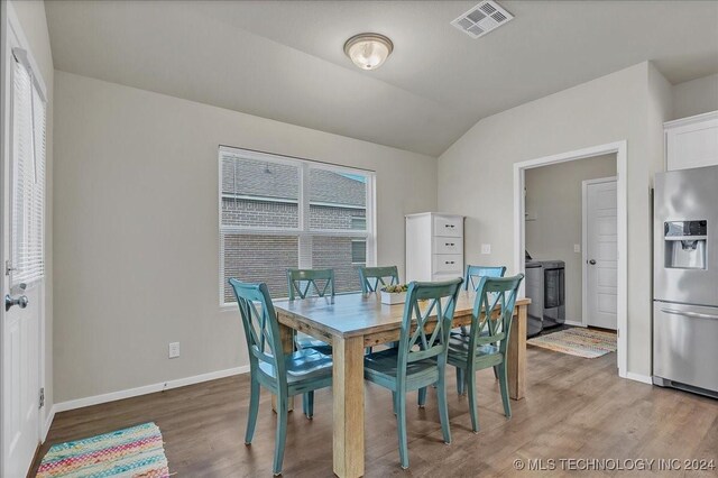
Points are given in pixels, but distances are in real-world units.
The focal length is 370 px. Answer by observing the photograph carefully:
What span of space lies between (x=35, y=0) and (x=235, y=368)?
9.44 ft

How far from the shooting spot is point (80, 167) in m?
2.69

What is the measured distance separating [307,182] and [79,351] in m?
2.38

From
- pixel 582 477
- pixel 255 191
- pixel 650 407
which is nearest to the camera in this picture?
pixel 582 477

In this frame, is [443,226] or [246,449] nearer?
[246,449]

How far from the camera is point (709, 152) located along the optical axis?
308cm

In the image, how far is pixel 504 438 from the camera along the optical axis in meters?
2.20

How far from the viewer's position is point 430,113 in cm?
416

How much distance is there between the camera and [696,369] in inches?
111

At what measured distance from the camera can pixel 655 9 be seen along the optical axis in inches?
98.0

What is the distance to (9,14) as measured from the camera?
152 cm

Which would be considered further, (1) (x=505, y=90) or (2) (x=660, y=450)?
(1) (x=505, y=90)

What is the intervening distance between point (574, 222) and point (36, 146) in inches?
235

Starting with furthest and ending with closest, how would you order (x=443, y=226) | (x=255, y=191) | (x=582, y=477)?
1. (x=443, y=226)
2. (x=255, y=191)
3. (x=582, y=477)

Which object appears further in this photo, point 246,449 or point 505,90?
point 505,90

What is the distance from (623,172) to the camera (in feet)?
10.8

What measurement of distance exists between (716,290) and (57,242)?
15.6 feet

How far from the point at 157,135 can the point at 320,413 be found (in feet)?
8.19

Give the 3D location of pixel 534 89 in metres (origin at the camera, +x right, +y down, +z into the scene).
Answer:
(1.74, -1.49, 3.69)

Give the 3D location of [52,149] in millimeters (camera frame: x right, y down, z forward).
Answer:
(-2106, -612, 2553)

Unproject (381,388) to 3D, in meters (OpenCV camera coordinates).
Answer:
(0.19, 1.21, 2.99)

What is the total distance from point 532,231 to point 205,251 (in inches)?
193

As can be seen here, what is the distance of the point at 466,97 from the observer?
3.88 m
